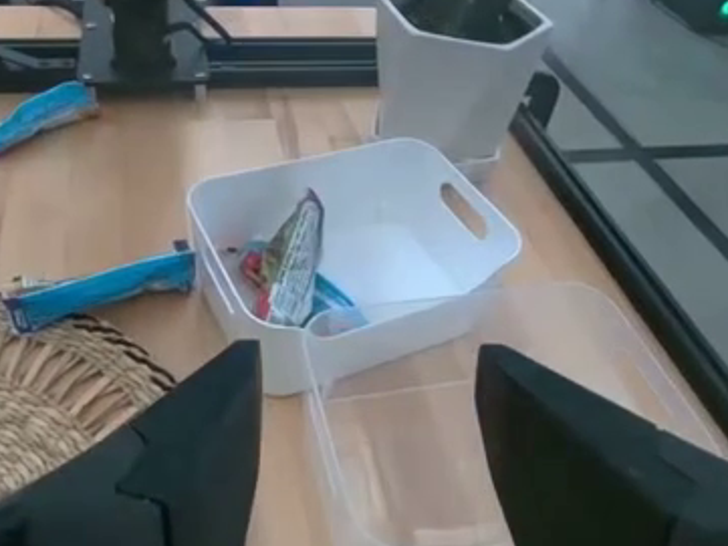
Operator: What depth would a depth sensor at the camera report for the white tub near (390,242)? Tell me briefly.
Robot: Roughly 52.8 centimetres from the viewpoint.
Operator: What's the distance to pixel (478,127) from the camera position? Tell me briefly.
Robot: It's 56.9 centimetres away.
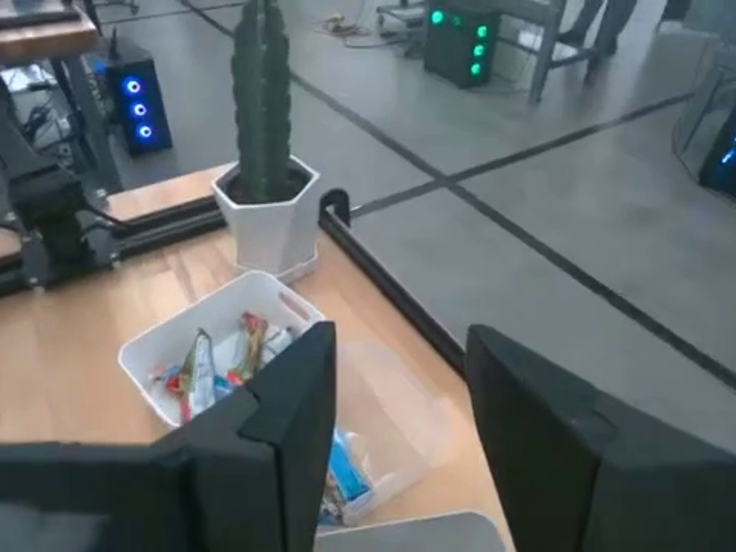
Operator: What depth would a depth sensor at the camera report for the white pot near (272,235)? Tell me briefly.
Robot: Roughly 64.5 centimetres from the viewpoint.
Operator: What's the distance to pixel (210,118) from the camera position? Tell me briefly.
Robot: It's 305.8 centimetres away.
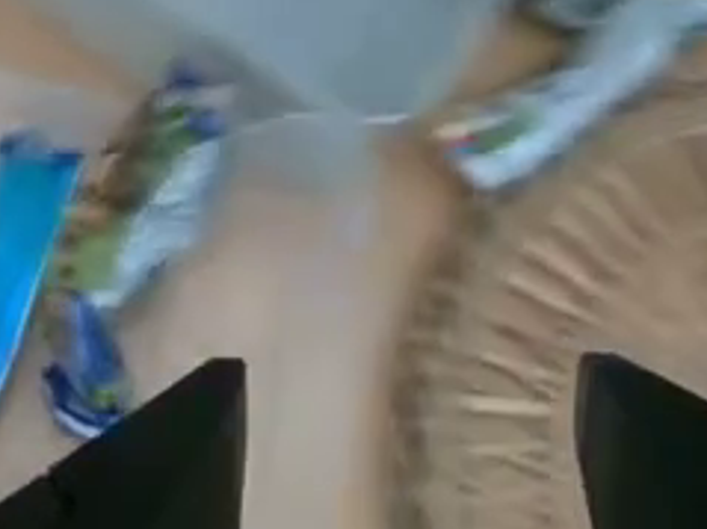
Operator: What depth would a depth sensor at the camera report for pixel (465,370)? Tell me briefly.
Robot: Roughly 36.7 centimetres from the viewpoint.
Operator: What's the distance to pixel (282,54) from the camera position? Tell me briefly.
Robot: It's 38.5 centimetres away.
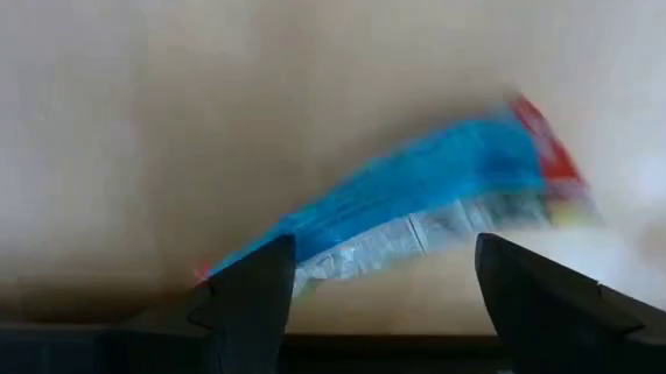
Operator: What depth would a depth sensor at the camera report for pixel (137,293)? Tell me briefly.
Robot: Roughly 14.5 centimetres from the viewpoint.
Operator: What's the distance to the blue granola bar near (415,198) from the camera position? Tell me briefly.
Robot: It's 12.0 centimetres away.
